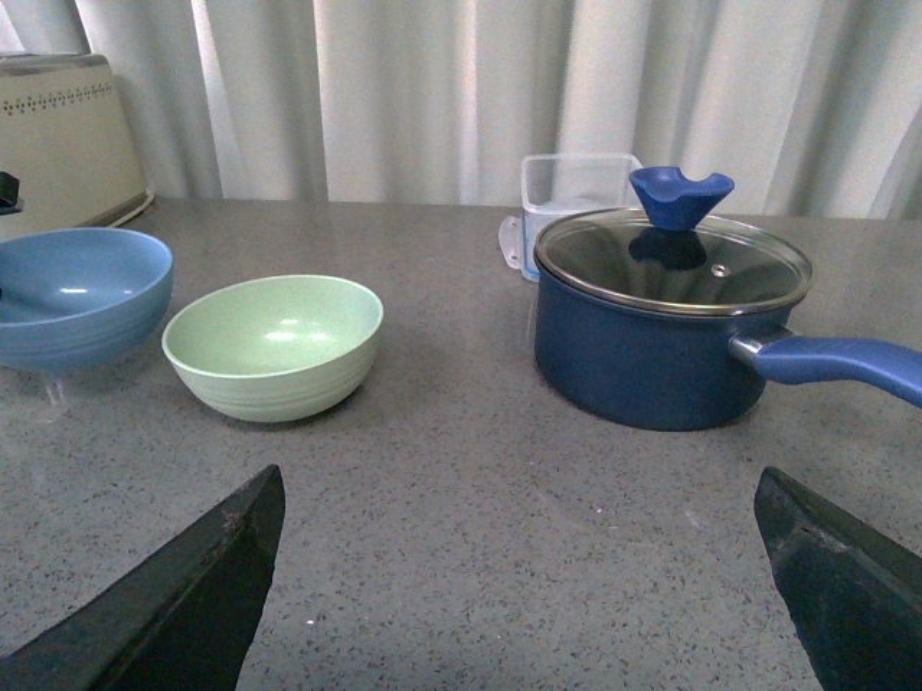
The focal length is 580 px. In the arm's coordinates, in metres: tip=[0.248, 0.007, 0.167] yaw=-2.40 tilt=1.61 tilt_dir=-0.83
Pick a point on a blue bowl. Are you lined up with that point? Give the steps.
Blue bowl: at (84, 291)
Spot straight below the gripper: below the picture
Gap right in the picture ~ -0.295 m
Gap up in the picture ~ 0.323 m
Picture right, in the arm's axes = (cos(yaw), sin(yaw)) = (cos(-2.40), sin(-2.40)) = (-0.737, -0.675)
Picture up, in the arm's axes = (-sin(yaw), cos(yaw)) = (0.675, -0.737)
Move = gap right * picture right + gap up * picture up = -0.295 * (-0.737, -0.675) + 0.323 * (0.675, -0.737) = (0.435, -0.039) m
New position = tip + move = (0.248, 0.007) + (0.435, -0.039) = (0.683, -0.032) m
Length of the move = sqrt(0.435**2 + (-0.039)**2) = 0.437 m
Lined up (within 0.02 m)? 0.437 >= 0.02, so no
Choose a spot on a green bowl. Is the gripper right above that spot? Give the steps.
Green bowl: at (274, 349)
Spot straight below the gripper: below the picture
Gap right in the picture ~ -0.148 m
Gap up in the picture ~ 0.293 m
Picture right, in the arm's axes = (cos(yaw), sin(yaw)) = (cos(-2.40), sin(-2.40)) = (-0.737, -0.675)
Picture up, in the arm's axes = (-sin(yaw), cos(yaw)) = (0.675, -0.737)
Move = gap right * picture right + gap up * picture up = -0.148 * (-0.737, -0.675) + 0.293 * (0.675, -0.737) = (0.307, -0.116) m
New position = tip + move = (0.248, 0.007) + (0.307, -0.116) = (0.555, -0.109) m
Length of the move = sqrt(0.307**2 + (-0.116)**2) = 0.328 m
Lined up (within 0.02 m)? 0.328 >= 0.02, so no
